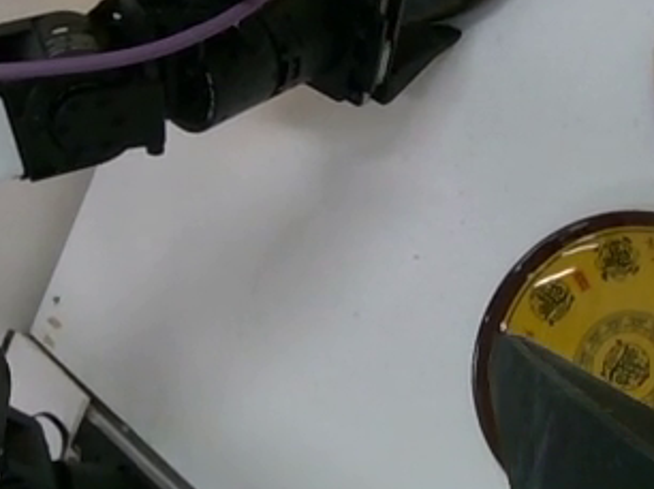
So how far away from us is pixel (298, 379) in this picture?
That's 56.8 cm.
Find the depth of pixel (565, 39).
The camera is 49.9 cm from pixel (565, 39).
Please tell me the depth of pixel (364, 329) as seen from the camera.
Close to 54.0 cm.
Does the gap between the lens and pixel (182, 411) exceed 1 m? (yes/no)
No
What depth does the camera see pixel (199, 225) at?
Pixel (199, 225) sits about 70.4 cm away.
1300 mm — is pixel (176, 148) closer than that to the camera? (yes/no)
Yes
